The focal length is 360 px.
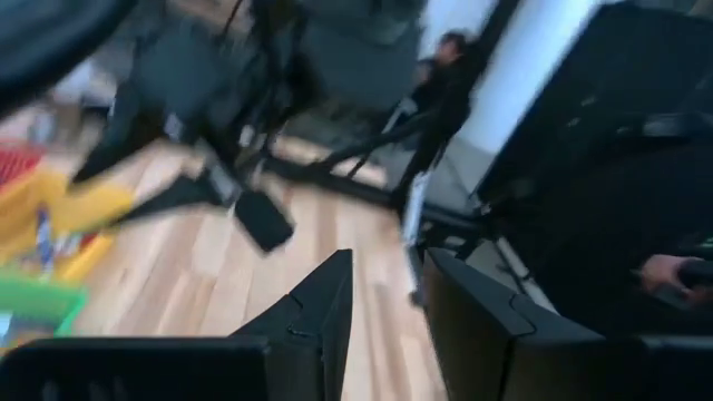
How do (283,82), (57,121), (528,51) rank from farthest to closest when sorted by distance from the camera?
(528,51), (57,121), (283,82)

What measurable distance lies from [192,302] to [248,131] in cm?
29.9

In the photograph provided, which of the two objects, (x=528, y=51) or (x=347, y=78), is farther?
(x=528, y=51)

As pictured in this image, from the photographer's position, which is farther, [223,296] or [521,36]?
[521,36]

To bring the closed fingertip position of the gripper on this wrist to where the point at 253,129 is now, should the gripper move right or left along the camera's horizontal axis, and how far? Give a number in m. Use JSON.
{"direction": "left", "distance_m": 0.076}

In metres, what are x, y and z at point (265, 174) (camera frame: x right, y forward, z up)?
(-0.188, 0.730, 0.060)

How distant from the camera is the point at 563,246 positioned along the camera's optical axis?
2343 millimetres

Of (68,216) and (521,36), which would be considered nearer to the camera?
(68,216)

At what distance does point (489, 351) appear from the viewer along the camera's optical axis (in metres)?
0.066

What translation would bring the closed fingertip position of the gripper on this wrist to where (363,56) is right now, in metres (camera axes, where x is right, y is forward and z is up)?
(-0.008, 0.072, 0.093)

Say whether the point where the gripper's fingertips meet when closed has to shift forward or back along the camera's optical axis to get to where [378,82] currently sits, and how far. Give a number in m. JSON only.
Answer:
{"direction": "forward", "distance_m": 0.079}

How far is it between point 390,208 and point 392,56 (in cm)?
63.5

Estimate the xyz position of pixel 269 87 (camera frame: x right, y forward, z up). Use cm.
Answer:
(-5.6, 22.4, 7.2)

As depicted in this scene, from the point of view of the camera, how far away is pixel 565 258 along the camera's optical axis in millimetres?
2303

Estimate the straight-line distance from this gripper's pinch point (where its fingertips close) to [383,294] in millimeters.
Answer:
490

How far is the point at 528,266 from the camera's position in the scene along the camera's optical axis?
102.23 inches

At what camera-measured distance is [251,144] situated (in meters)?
0.233

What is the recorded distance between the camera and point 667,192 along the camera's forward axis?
182.1 cm

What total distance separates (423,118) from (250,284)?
43.9cm

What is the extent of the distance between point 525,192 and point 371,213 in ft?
1.119

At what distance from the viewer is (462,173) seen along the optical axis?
3.720 m

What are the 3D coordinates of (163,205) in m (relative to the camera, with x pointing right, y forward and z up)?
(-0.125, 0.229, -0.001)

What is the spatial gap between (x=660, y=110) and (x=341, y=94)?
2.429 metres

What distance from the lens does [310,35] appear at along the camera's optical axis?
17.4 cm

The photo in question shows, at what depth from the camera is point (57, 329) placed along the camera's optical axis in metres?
0.342

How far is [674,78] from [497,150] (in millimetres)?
1546

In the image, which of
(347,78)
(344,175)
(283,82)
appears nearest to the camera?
(347,78)
